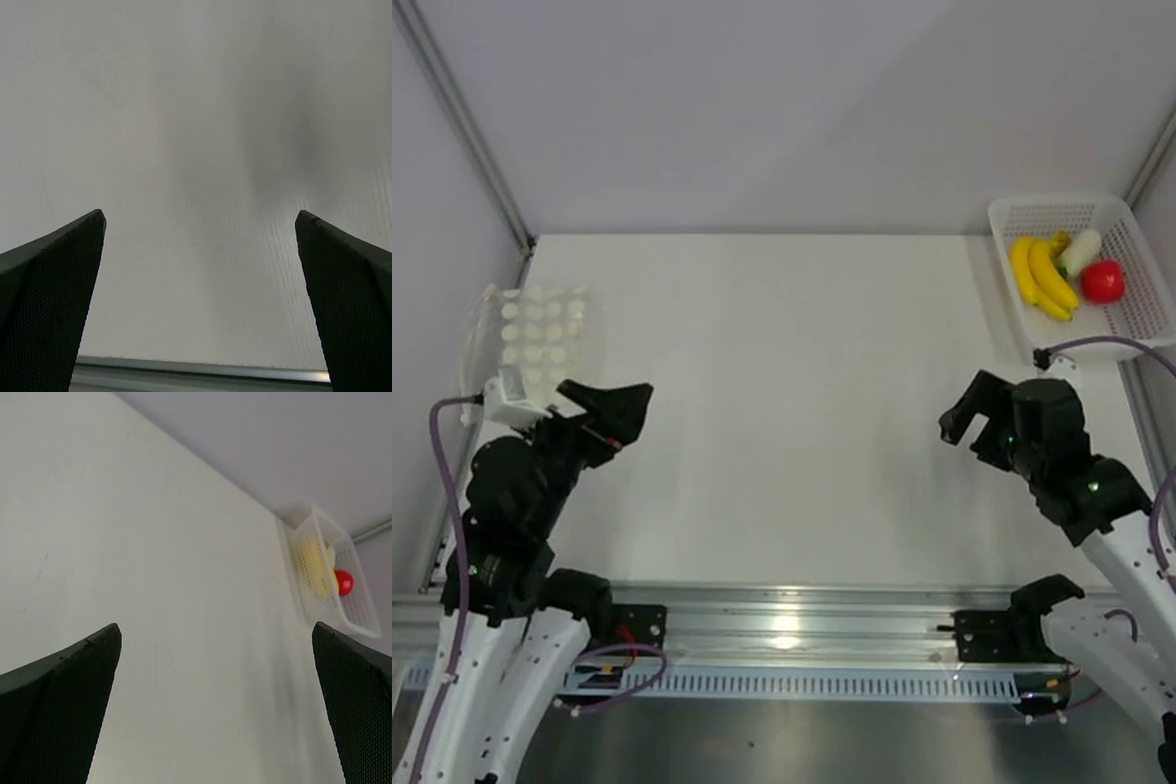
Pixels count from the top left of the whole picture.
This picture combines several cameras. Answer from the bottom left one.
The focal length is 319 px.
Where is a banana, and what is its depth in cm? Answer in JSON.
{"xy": [314, 561], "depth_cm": 81.6}
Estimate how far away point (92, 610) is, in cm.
37.2
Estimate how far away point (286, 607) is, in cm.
71.3
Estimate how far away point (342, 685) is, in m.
0.113
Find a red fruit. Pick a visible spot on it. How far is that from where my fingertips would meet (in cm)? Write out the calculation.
Where the fingertips would meet: at (213, 624), depth: about 14.9 cm
Red fruit: at (345, 582), depth: about 89.4 cm
Forward = object depth - fingertip depth = 89.4 - 14.9 = 74.5 cm
Right of the fingertips: about 36.1 cm
Down from the fingertips: about -2.8 cm
Straight-line distance = sqrt(forward^2 + right^2 + down^2) = sqrt(74.5^2 + 36.1^2 + (-2.8)^2) = 82.8 cm
